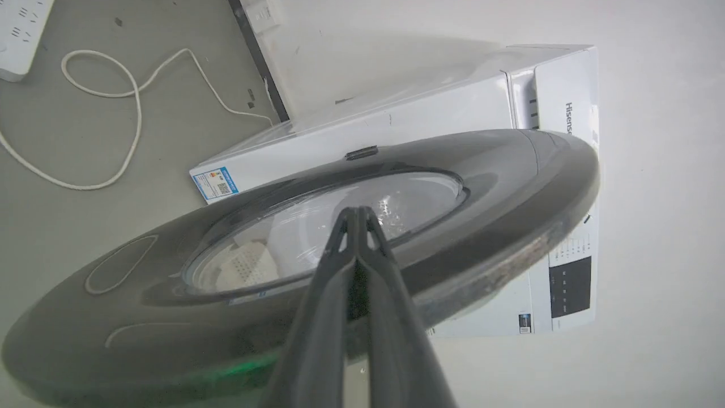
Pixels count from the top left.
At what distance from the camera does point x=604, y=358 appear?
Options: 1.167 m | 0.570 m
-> 1.167 m
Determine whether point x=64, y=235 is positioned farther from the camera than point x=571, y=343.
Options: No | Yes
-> No
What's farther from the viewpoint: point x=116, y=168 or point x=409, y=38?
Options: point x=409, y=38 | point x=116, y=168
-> point x=409, y=38
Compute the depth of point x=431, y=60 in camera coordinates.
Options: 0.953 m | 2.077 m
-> 0.953 m
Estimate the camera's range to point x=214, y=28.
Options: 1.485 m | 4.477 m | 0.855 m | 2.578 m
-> 0.855 m
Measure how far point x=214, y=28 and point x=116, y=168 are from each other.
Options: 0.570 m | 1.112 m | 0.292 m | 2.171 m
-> 0.570 m
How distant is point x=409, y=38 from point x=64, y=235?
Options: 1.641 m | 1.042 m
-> 1.042 m
